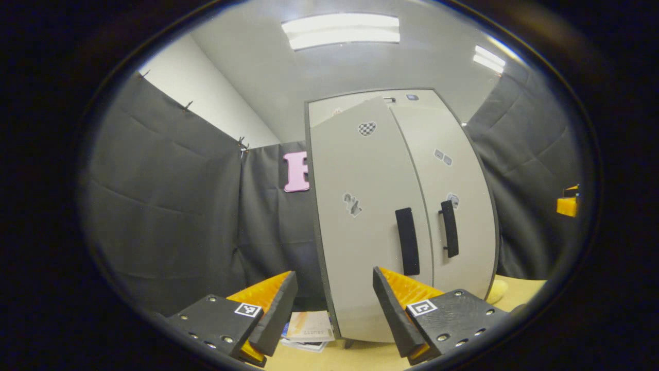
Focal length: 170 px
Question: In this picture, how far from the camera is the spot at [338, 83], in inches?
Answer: The camera is 63.1 inches from the spot at [338, 83].

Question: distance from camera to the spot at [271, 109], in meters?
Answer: It's roughly 1.982 meters from the lens.

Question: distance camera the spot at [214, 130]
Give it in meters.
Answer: About 0.910 meters.

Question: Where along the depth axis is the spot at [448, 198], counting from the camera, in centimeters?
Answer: Maybe 34.5 centimeters.

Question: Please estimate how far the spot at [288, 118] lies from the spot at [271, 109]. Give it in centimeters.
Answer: I get 32.7 centimeters.

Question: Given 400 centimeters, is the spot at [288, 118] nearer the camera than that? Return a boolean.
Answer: true

